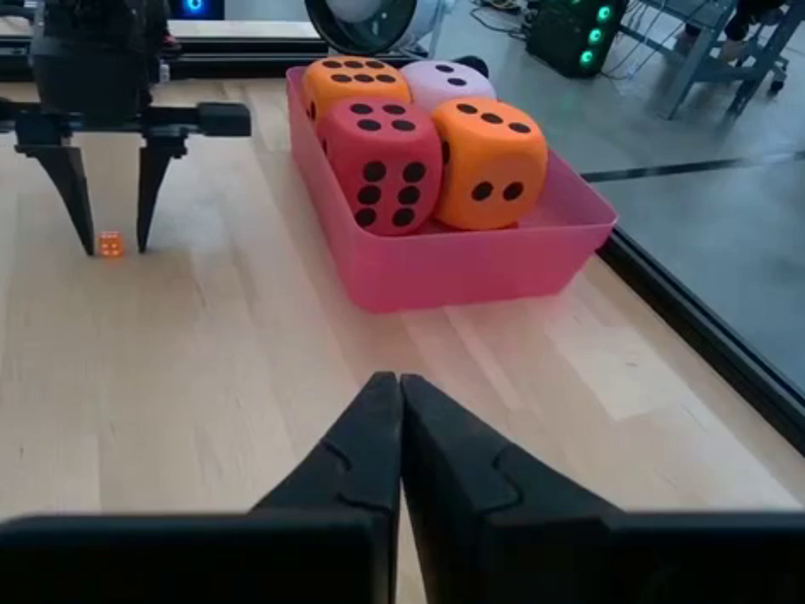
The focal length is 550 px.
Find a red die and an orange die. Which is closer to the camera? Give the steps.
Red die: pixel (378, 133), depth ≈ 37.4 cm
Orange die: pixel (344, 75), depth ≈ 44.1 cm
Comparison: 37.4 < 44.1
Closer to the camera: red die
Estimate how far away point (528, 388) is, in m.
0.331
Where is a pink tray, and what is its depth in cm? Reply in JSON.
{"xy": [439, 266], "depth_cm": 34.7}
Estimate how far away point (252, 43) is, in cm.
64.0
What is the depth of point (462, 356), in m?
0.345
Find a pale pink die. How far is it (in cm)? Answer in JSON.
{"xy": [443, 82], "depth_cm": 45.4}
